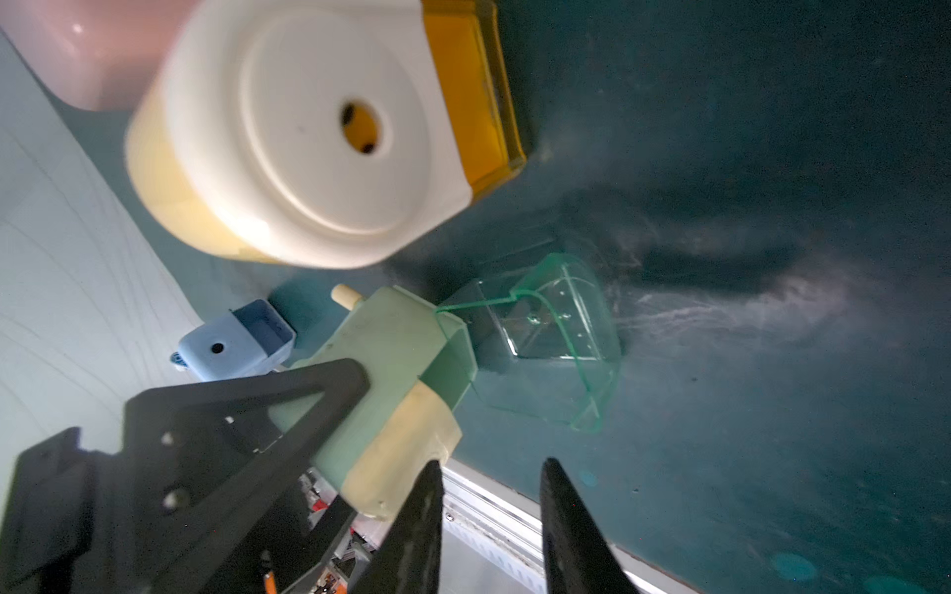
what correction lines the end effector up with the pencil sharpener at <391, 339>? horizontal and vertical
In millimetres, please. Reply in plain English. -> Slide 42mm left and 3mm up.
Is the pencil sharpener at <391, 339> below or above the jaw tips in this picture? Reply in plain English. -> The pencil sharpener at <391, 339> appears above the jaw tips in the picture.
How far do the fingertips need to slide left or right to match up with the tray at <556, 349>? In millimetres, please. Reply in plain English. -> For the tray at <556, 349>: 33mm right.
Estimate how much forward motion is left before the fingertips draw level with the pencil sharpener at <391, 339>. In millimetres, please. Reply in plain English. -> That'd be 63mm.
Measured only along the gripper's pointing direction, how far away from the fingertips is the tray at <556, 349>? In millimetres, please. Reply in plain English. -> About 62mm along the axis.
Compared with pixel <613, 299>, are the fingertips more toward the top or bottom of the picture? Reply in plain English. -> The fingertips are closer to the bottom edge than pixel <613, 299>.
